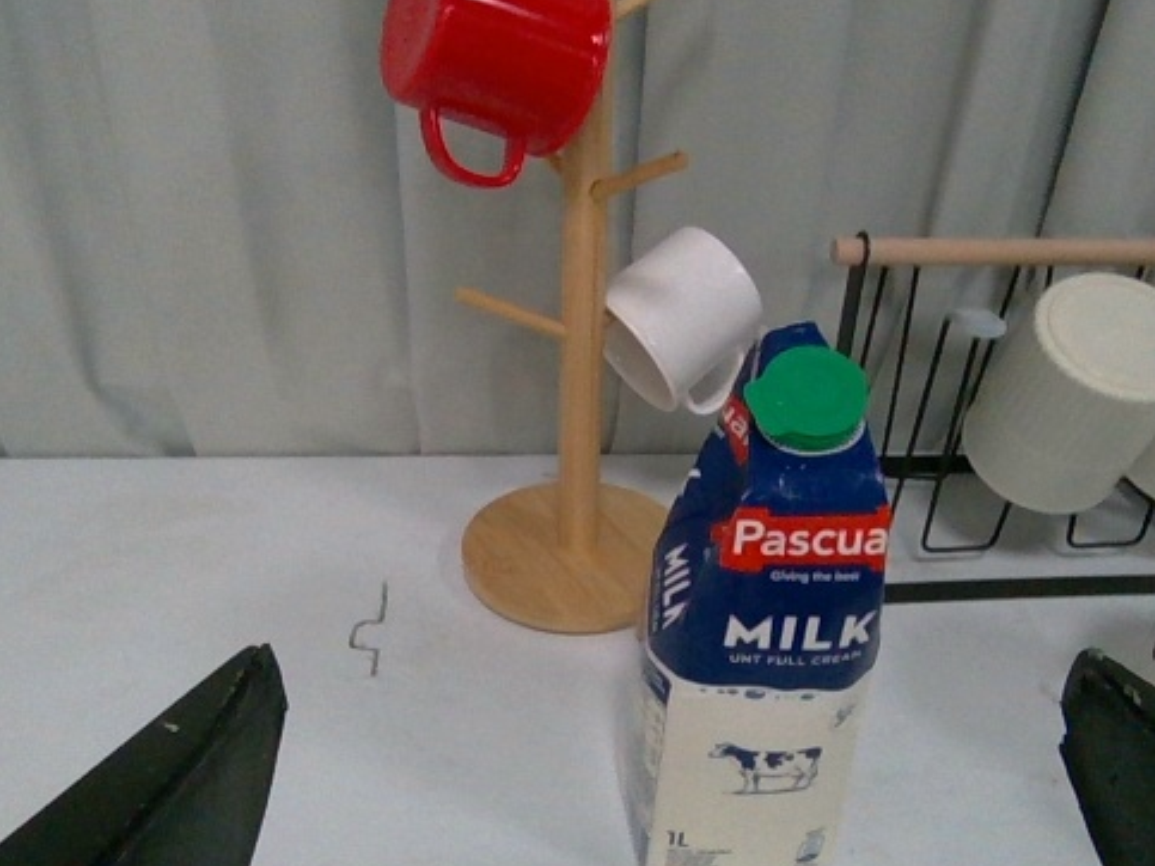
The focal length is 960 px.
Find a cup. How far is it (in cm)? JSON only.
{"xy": [498, 34], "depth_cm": 34.4}
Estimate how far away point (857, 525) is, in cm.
27.1
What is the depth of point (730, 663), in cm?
29.4
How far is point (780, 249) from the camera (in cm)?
53.6
